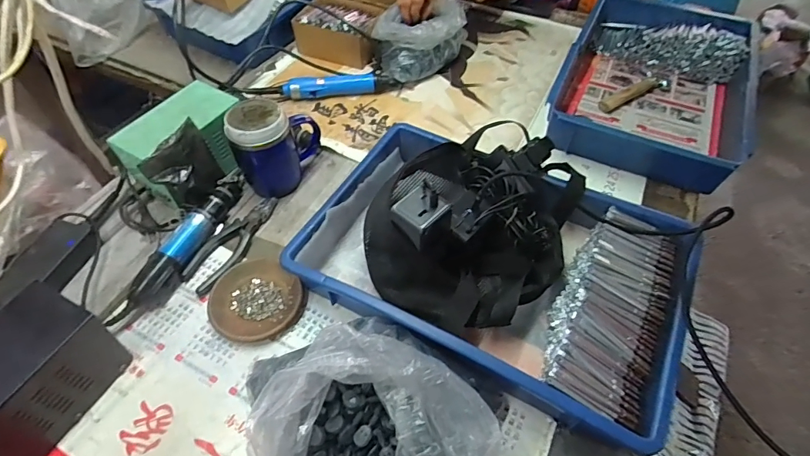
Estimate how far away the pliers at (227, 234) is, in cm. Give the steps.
Edges: (186, 281), (274, 198)
Physical size across the view: about 16.9 cm
Size in the image = sqrt((274 - 186)^2 + (281 - 198)^2) = 121 px
Focal length: about 430 px
Depth = focal length * physical size / size in the image = 430 * 16.9 / 121 = 60.1 cm
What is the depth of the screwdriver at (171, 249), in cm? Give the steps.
Edges: (223, 179), (120, 320)
Physical size across the view: about 23.8 cm
Size in the image = sqrt((223 - 120)^2 + (320 - 179)^2) = 175 px
Depth = focal length * physical size / size in the image = 430 * 23.8 / 175 = 58.5 cm
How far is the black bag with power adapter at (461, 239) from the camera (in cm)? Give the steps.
Edges: (369, 205), (578, 205)
Physical size across the view: about 26.4 cm
Size in the image = 578 - 369 = 209 px
Depth = focal length * physical size / size in the image = 430 * 26.4 / 209 = 54.3 cm
